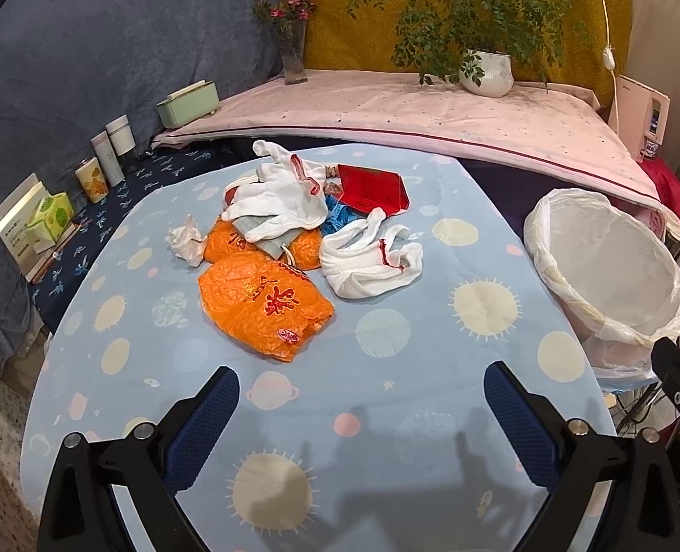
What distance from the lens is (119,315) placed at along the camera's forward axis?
12.17 inches

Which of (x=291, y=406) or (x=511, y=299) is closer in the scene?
(x=291, y=406)

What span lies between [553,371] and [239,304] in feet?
0.915

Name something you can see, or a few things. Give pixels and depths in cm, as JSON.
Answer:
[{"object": "red packet", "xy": [373, 190], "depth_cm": 36.8}, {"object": "desk", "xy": [407, 449], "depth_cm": 17.6}, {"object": "orange bag", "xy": [263, 310], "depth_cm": 24.7}, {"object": "crumpled tissue", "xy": [185, 242], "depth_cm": 31.2}]

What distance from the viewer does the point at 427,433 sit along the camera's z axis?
0.182 meters

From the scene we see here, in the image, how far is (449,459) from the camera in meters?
0.166

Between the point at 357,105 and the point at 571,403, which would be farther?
the point at 357,105

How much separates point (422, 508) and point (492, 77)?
89.5 cm

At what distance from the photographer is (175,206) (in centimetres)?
48.7

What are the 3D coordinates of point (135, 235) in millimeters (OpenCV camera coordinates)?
(-371, -73, 451)

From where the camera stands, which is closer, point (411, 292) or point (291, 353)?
point (291, 353)

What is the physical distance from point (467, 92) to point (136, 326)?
937mm

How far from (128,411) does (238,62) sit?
127.2 centimetres

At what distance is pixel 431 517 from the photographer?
0.458ft

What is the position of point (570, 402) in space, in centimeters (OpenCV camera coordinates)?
(17.8, 10.0, 16.8)

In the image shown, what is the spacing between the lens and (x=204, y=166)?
0.732m

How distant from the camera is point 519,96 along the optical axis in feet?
2.197

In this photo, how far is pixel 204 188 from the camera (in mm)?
507
